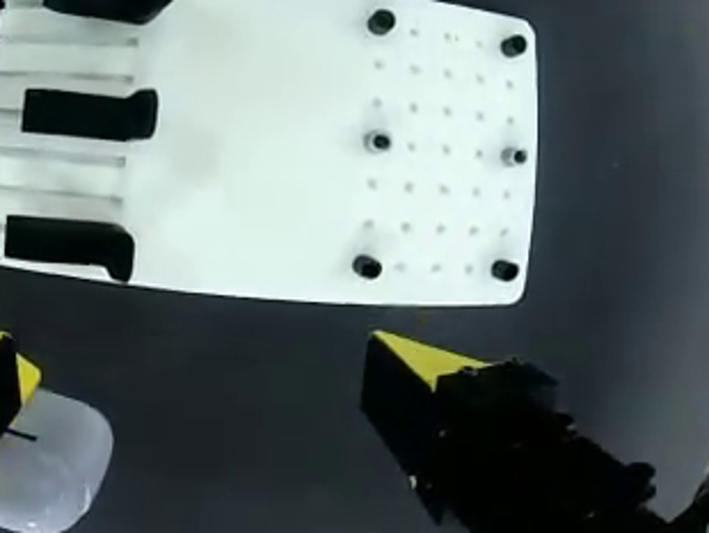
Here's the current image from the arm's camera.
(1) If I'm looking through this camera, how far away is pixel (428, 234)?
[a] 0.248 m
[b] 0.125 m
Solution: [a]
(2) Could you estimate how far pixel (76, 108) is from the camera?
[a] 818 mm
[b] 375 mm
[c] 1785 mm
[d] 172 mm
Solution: [d]
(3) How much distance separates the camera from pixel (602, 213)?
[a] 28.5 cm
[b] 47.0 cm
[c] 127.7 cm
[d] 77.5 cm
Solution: [a]
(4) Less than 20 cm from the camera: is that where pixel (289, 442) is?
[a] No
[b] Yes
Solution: [a]
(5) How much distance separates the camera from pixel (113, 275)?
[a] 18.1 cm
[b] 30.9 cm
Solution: [a]
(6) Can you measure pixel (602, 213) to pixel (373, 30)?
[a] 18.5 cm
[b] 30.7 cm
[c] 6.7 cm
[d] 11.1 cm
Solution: [a]
